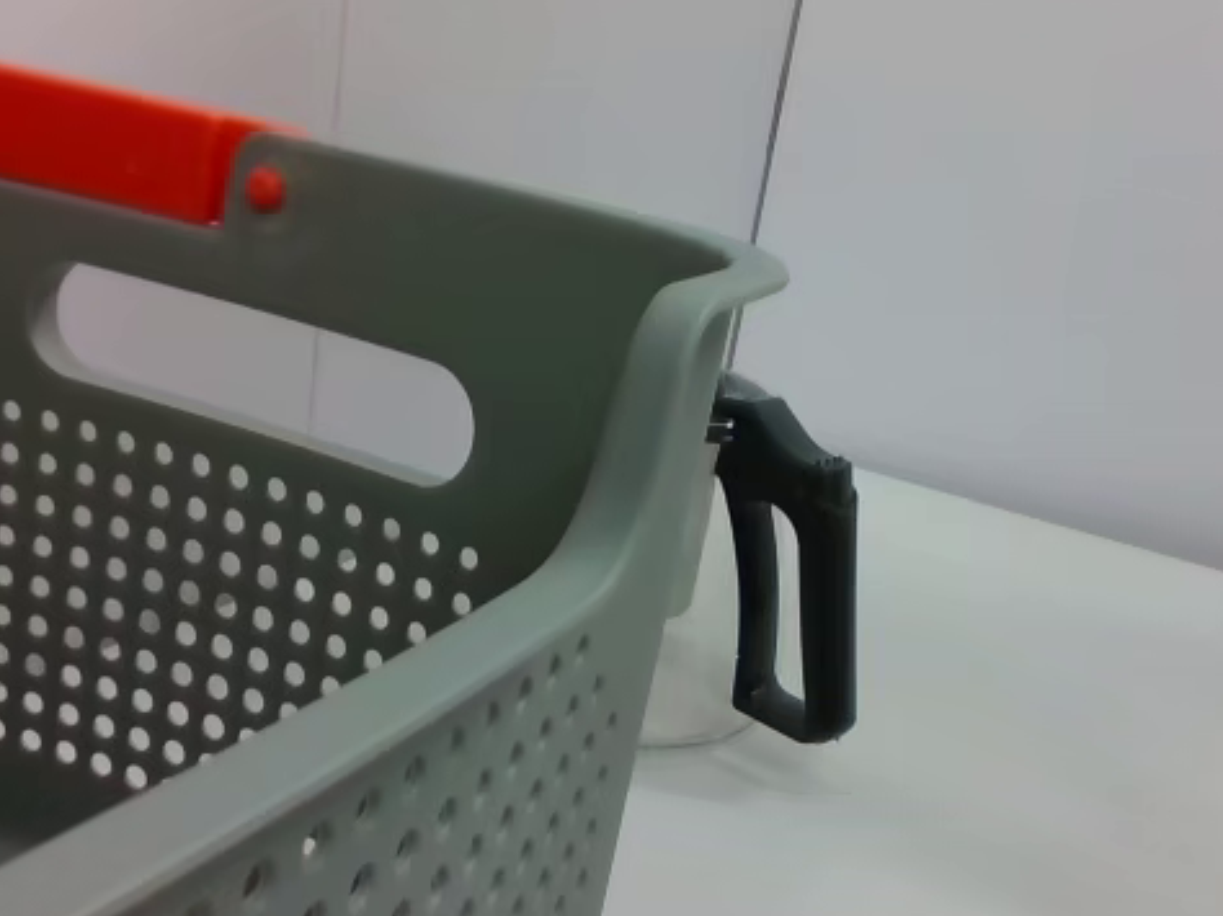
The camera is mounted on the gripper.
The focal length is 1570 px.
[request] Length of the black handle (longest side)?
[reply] Approximately 10.7 centimeters.
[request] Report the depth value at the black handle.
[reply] Approximately 47.4 centimeters.
